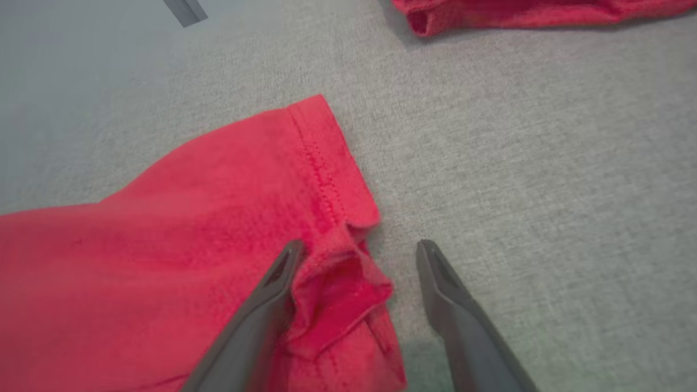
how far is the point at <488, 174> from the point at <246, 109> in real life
Around 12.6 cm.
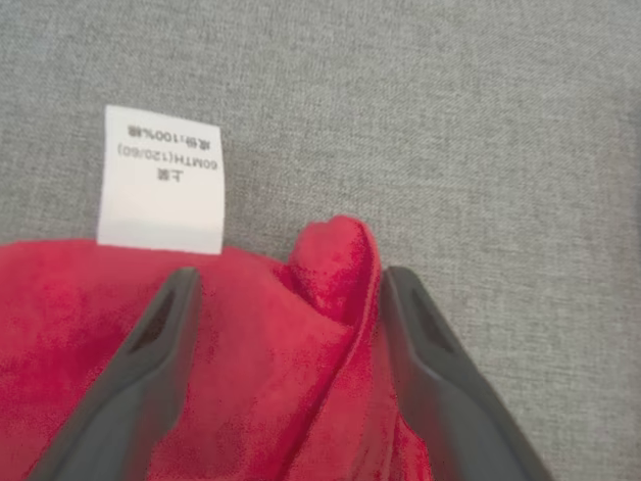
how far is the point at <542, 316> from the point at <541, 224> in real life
Around 2.6 cm.
